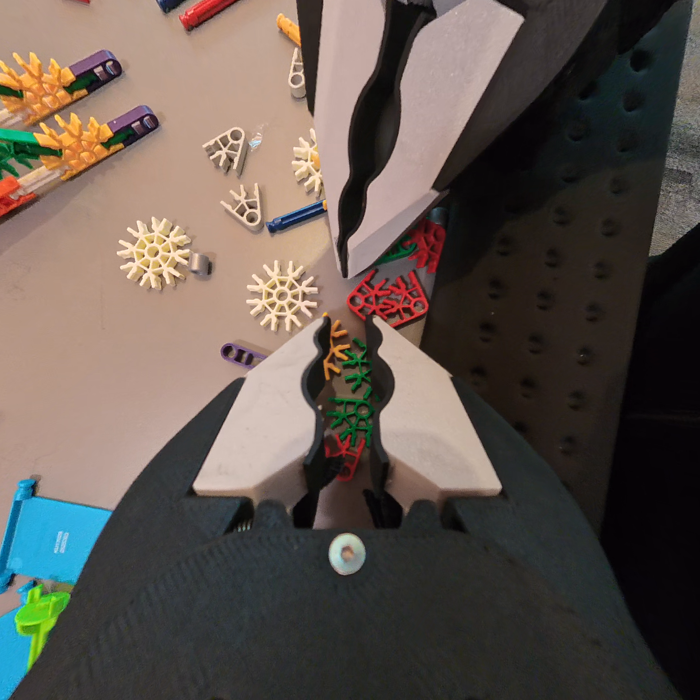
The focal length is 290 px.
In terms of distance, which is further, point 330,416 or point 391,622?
point 330,416

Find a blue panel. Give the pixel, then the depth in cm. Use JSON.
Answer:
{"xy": [49, 541], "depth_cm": 15.0}

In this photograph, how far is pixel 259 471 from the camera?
6.6 cm

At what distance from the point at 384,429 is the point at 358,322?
0.09 meters

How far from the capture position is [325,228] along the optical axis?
16.3cm

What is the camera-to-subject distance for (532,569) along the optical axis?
0.05 m

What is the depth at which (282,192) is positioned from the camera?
0.538 ft

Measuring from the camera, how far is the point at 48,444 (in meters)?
0.15

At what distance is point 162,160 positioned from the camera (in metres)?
0.16

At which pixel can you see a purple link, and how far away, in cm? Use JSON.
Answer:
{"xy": [240, 355], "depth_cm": 15.8}

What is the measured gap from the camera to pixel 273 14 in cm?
16.9

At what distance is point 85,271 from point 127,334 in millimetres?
42

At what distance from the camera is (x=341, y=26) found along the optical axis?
91mm

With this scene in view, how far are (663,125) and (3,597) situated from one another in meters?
0.41

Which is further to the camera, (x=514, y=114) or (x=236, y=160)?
(x=236, y=160)

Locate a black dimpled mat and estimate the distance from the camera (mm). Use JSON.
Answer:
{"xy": [549, 341], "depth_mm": 139}

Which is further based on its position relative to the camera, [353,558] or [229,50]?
[229,50]

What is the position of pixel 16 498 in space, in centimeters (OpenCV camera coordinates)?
(-16.7, 7.4, 14.7)

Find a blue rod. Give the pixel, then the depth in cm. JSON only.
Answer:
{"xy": [295, 220], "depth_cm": 15.9}

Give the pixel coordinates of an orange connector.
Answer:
[335,352]

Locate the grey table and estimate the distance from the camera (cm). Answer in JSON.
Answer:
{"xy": [113, 378], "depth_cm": 15.7}

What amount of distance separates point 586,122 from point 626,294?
0.286 ft

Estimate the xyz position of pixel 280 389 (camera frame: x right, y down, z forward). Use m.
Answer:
(-0.021, 0.012, 0.089)
